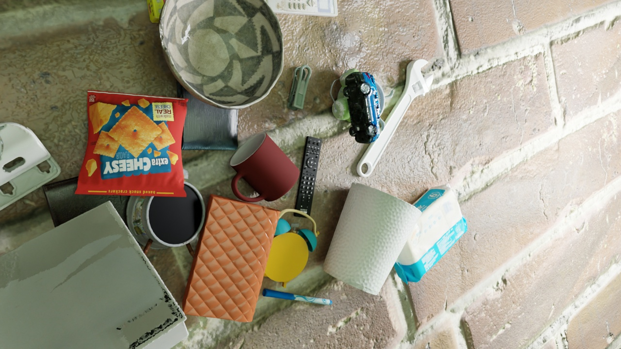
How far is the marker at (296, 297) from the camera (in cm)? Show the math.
Edge pixels: (262, 292), (332, 302)
Actual size parallel to the image plane: about 12.3 cm
Size in the image = sqrt((332 - 262)^2 + (302 - 292)^2) = 71 px
Focal length: about 450 px
Distance = focal length * actual size / size in the image = 450 * 12.3 / 71 = 78.0 cm
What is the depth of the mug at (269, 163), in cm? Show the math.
Edge pixels: (237, 148), (281, 197)
Actual size parallel to the image plane: about 10.0 cm
Size in the image = sqrt((281 - 237)^2 + (197 - 148)^2) = 66 px
Distance = focal length * actual size / size in the image = 450 * 10.0 / 66 = 68.2 cm
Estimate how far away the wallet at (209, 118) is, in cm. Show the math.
Edge pixels: (182, 86), (182, 149)
Actual size parallel to the image plane: about 9.4 cm
Size in the image = 149 - 86 = 63 px
Distance = focal length * actual size / size in the image = 450 * 9.4 / 63 = 67.1 cm
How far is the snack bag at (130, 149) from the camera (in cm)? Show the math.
Edge pixels: (75, 192), (185, 193)
Actual size parallel to the image plane: about 14.5 cm
Size in the image = sqrt((185 - 75)^2 + (193 - 192)^2) = 110 px
Distance = focal length * actual size / size in the image = 450 * 14.5 / 110 = 59.3 cm
